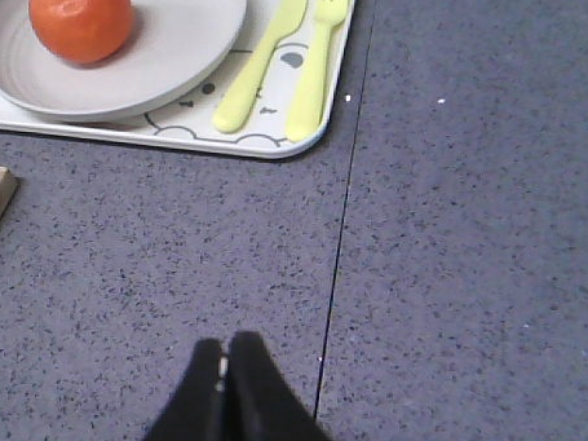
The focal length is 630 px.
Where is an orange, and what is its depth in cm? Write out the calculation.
Position in the image: (80, 12)
Edges: (29, 12), (132, 12)
Span in pixels = 132 − 29 = 103 px
True span ≈ 7.1 cm
Depth = focal length × true span ÷ span in pixels = 630 × 7.1 ÷ 103 = 43.4 cm
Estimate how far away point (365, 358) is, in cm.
31.9
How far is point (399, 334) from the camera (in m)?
0.324
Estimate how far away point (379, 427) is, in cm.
29.8
